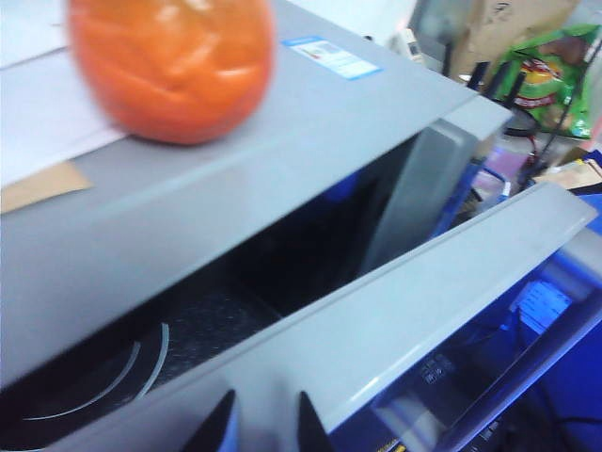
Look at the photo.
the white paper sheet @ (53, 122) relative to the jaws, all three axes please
left: 0.092 meters; up: 0.033 meters; forward: 0.102 meters

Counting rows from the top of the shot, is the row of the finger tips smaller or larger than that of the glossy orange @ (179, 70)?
larger

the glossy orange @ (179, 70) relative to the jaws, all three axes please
left: 0.034 meters; up: 0.056 meters; forward: 0.081 meters

